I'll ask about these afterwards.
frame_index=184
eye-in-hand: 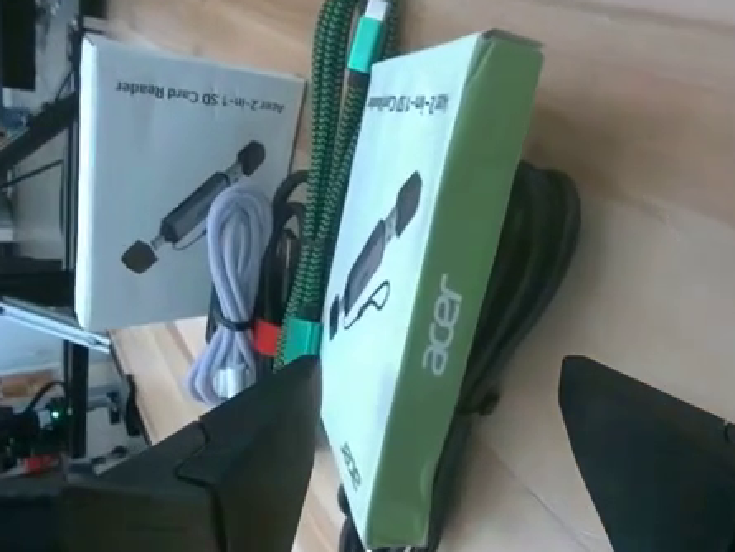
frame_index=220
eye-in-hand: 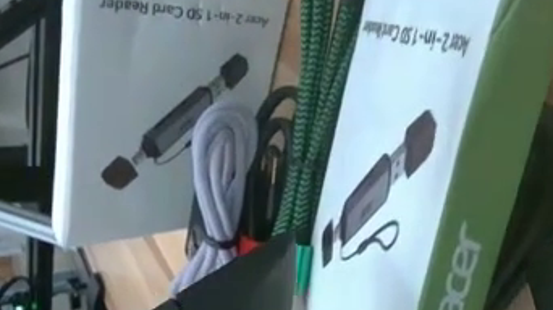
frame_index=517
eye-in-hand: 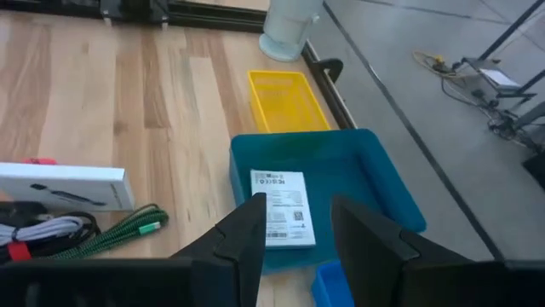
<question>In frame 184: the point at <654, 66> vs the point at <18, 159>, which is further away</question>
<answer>the point at <18, 159></answer>
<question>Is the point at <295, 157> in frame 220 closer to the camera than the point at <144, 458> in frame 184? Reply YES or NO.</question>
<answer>NO</answer>
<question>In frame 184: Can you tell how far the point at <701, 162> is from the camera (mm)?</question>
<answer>~111 millimetres</answer>
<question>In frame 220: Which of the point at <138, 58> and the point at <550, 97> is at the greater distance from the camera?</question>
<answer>the point at <138, 58></answer>
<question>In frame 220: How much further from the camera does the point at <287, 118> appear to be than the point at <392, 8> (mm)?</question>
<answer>~81 millimetres</answer>
